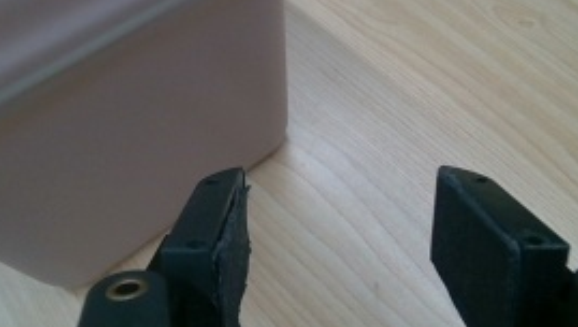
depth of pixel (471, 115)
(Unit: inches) Close to 10.6 in.
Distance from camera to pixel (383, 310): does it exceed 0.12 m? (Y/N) Y.
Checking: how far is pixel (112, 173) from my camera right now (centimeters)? About 17.9 cm.
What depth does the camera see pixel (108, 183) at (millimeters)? Its depth is about 181 mm.
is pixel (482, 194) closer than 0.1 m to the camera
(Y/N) Y.
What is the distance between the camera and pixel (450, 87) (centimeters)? I'd estimate 27.9 cm.
